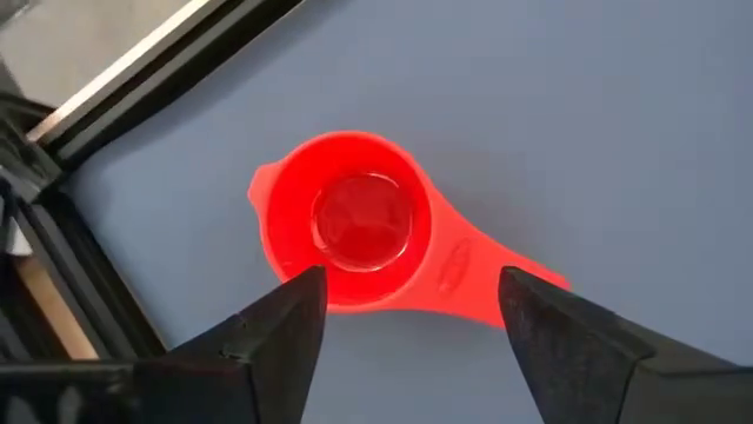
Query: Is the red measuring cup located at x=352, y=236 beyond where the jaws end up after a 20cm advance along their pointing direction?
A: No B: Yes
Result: A: No
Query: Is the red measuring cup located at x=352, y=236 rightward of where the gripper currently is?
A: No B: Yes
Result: A: No
